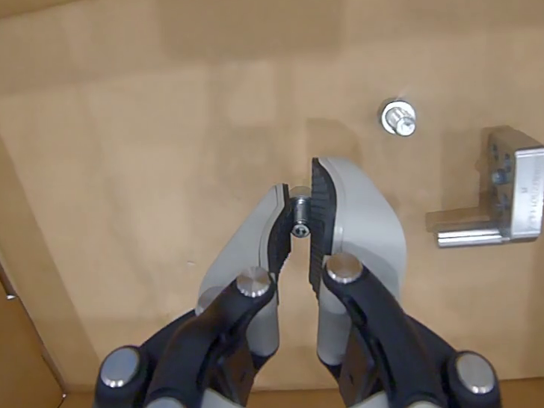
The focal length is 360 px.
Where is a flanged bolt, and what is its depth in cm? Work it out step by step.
Position in the image: (399, 115)
Edges: (379, 118), (415, 118)
Apparent span = 415 - 379 = 36 px
Real span: about 1.2 cm
Distance from the camera = focal length * real span / apparent span = 360 * 1.2 / 36 = 12.0 cm
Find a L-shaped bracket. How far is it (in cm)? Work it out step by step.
Position in the image: (510, 198)
Edges: (472, 245), (541, 144)
Apparent span = sqrt((541 - 472)^2 + (245 - 144)^2) = 122 px
Real span: about 4.4 cm
Distance from the camera = focal length * real span / apparent span = 360 * 4.4 / 122 = 13.0 cm
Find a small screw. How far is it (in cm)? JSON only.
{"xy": [300, 217], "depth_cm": 12.2}
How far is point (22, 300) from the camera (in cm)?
17.8
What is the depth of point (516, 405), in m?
0.166
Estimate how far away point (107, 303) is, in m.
0.175
